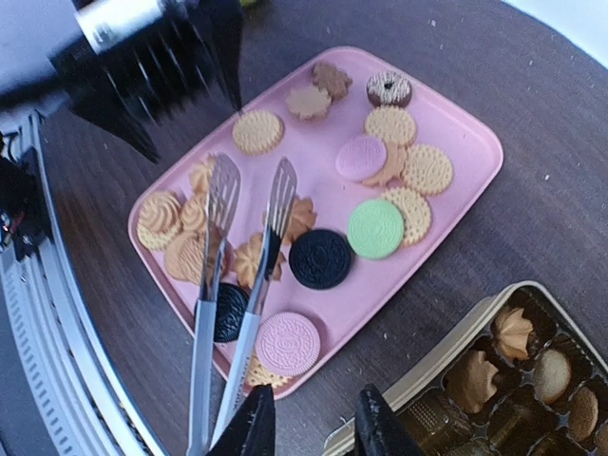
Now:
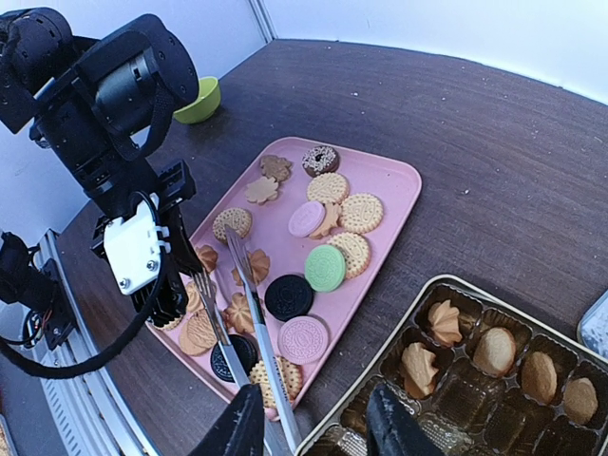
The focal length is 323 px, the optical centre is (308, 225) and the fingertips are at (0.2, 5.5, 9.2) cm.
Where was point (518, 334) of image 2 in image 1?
[577, 366]
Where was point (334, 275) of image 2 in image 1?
[387, 242]
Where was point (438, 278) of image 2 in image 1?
[525, 284]
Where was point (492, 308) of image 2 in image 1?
[566, 333]
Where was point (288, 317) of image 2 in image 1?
[313, 286]
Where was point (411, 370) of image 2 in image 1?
[470, 382]
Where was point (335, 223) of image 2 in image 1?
[398, 175]
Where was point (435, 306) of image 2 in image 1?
[506, 310]
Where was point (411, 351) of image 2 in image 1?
[474, 361]
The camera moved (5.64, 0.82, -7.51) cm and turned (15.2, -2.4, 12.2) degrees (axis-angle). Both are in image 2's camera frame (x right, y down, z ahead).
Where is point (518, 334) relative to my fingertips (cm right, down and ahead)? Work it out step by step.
Same point in image 1: (577, 366)
Lens distortion: too large to triangulate
Estimated depth ~ 18.9 cm
Right of the camera ~ 15.1 cm
Down from the camera ~ 7.9 cm
Offset = (right, down, depth) - fingertips = (15.1, 7.9, 18.9) - (0.2, 5.5, 9.2) = (14.9, 2.4, 9.7) cm
Would closing now pinch that exact spot? no
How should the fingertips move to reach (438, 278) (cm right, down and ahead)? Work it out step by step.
Same point in image 1: (525, 284)
Lens distortion: too large to triangulate
Estimated depth ~ 22.3 cm
Right of the camera ~ 9.6 cm
Down from the camera ~ 3.9 cm
Offset = (right, down, depth) - fingertips = (9.6, 3.9, 22.3) - (0.2, 5.5, 9.2) = (9.4, -1.6, 13.1) cm
Would closing now pinch that exact spot? no
